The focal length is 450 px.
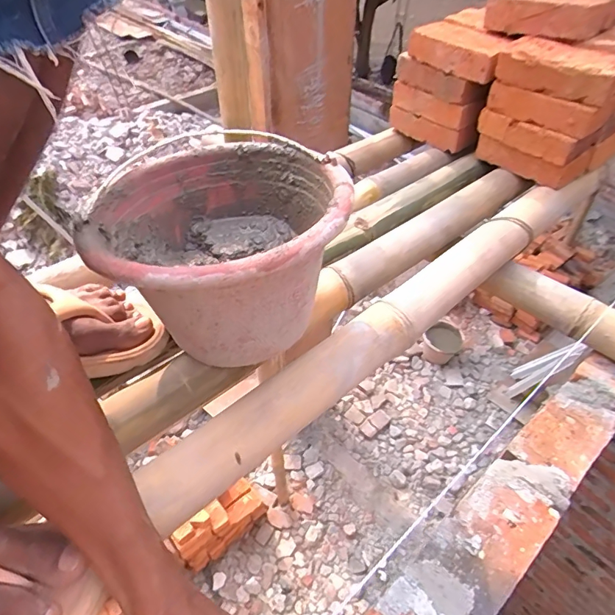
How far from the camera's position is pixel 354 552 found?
215.3 centimetres

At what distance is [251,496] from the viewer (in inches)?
81.15

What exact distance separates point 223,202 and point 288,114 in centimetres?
83.0

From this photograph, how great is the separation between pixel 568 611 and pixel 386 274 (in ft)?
5.32

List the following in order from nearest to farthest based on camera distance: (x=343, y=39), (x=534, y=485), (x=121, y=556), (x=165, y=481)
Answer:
(x=121, y=556), (x=165, y=481), (x=534, y=485), (x=343, y=39)

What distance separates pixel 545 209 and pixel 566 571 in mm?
1323

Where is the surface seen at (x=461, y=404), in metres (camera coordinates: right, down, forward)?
(0.921, 0.578, 2.684)

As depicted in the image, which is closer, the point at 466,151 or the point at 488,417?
the point at 466,151

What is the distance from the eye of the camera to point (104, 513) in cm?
28.4

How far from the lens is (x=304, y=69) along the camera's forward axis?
1.20m

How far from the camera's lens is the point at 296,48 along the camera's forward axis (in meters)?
1.16

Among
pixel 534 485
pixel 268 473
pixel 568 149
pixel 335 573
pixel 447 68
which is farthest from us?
pixel 268 473

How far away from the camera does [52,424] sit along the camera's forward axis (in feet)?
0.90

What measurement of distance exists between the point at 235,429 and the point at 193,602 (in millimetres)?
145

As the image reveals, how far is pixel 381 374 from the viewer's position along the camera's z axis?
9.187ft

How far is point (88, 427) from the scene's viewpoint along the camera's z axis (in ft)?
0.95

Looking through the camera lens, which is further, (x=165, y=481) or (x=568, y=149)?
(x=568, y=149)

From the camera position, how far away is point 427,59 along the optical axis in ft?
2.41

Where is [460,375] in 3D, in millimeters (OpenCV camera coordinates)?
(951, 424, 2798)

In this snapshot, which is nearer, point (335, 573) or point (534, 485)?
point (534, 485)

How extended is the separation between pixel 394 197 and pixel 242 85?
367 millimetres

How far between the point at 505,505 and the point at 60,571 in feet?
1.35

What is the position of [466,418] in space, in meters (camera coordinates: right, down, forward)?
(0.933, 0.648, 2.629)
